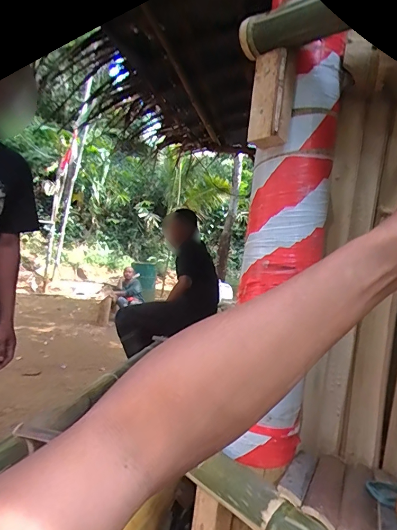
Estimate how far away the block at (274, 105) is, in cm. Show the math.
Opposite edges: (278, 48), (266, 149)
Actual span ≈ 14.2 cm
Span in pixels = √((278 − 266)² + (149 − 48)²) = 102 px
Focal length ≈ 370 px
Distance = focal length × actual span ÷ span in pixels = 370 × 14.2 ÷ 102 = 51.5 cm
